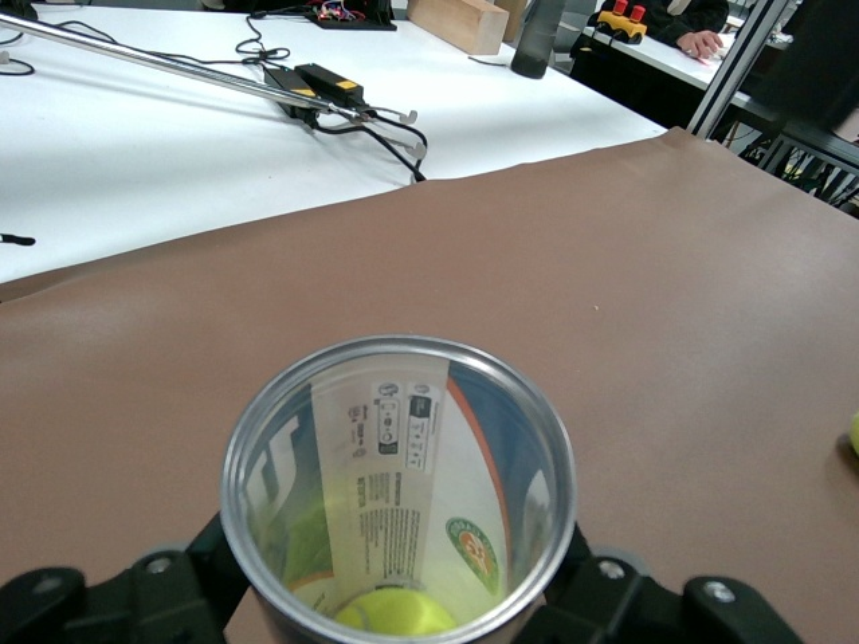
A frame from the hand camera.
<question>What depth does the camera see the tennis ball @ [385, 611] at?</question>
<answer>17.2 cm</answer>
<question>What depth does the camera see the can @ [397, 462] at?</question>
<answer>16.0 cm</answer>
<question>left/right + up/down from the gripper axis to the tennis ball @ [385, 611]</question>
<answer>0.6 cm to the left, 3.3 cm down</answer>
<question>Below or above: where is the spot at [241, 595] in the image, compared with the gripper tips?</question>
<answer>below</answer>
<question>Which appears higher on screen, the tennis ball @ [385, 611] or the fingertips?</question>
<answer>the fingertips</answer>
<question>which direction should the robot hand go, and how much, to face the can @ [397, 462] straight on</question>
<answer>0.1 cm to the left, 2.1 cm up</answer>
